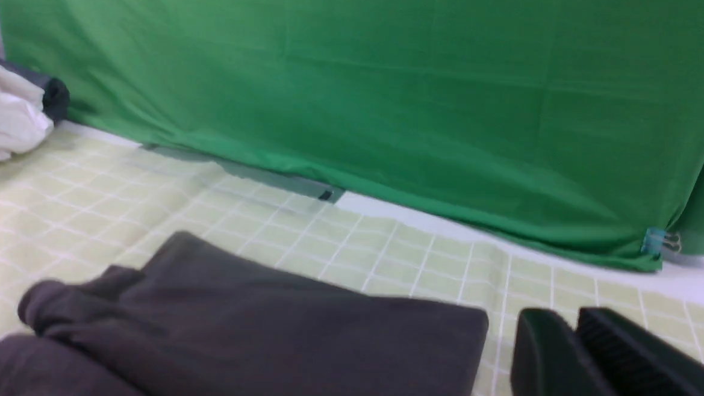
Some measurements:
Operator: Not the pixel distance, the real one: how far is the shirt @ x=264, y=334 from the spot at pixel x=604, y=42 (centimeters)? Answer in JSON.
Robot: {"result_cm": 46.1}
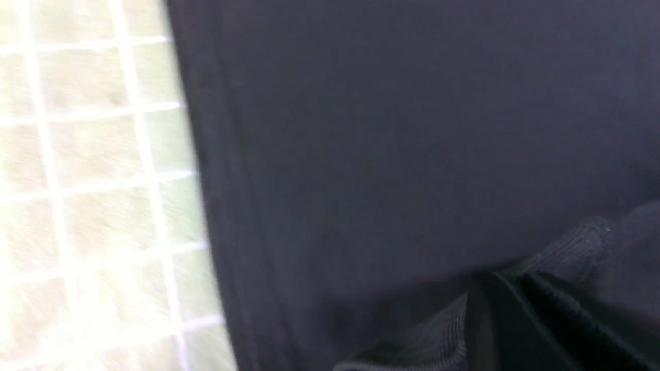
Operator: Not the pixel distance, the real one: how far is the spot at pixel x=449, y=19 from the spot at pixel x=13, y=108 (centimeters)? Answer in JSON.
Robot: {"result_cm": 24.3}
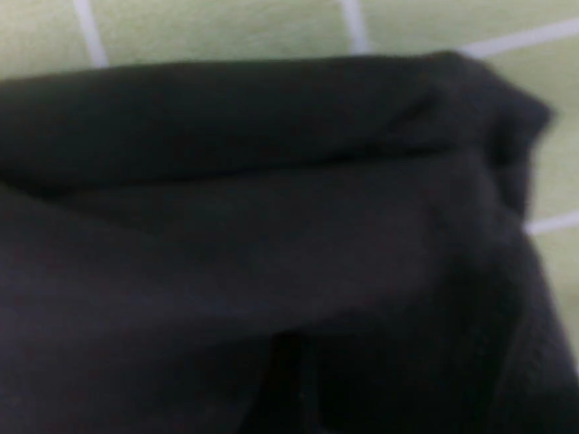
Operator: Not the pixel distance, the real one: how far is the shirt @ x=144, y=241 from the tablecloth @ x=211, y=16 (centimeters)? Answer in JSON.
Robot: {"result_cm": 4.1}
